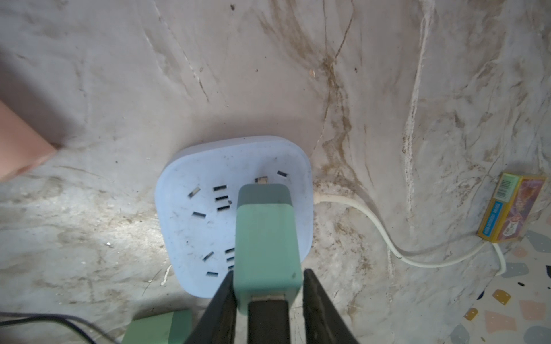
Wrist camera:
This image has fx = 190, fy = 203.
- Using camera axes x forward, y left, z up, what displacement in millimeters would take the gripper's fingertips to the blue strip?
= (158, -298, 9)
